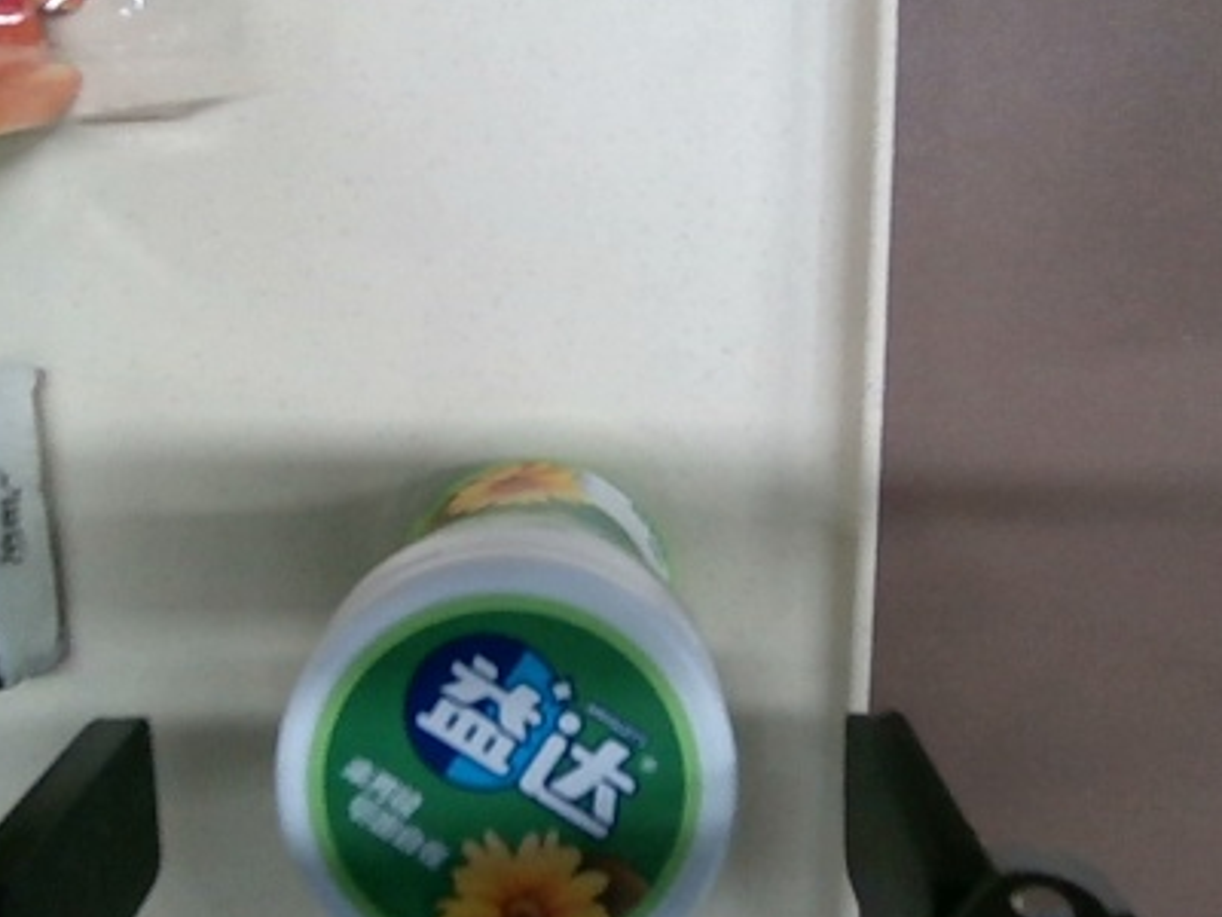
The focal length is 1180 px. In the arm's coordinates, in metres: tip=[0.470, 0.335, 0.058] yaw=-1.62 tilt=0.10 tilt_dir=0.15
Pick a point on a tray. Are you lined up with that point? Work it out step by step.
Tray: pixel (542, 191)
Spot straight below the gripper: (510, 727)
Error right in the image ≈ 0.002 m
Error up in the image ≈ 0.076 m
Image right, in the arm's axes = (cos(yaw), sin(yaw)) = (cos(-1.62), sin(-1.62)) = (-0.049, -0.999)
Image up, in the arm's axes = (-sin(yaw), cos(yaw)) = (0.999, -0.049)
Move = error right × image right + error up × image up = 0.002 × (-0.049, -0.999) + 0.076 × (0.999, -0.049) = (0.076, -0.006) m
Target = tip + move = (0.470, 0.335) + (0.076, -0.006) = (0.546, 0.329) m
Distance to move = √(0.076² + (-0.006)²) = 0.076 m
Lined up (within 0.02 m)? 0.076 ≥ 0.02, so no
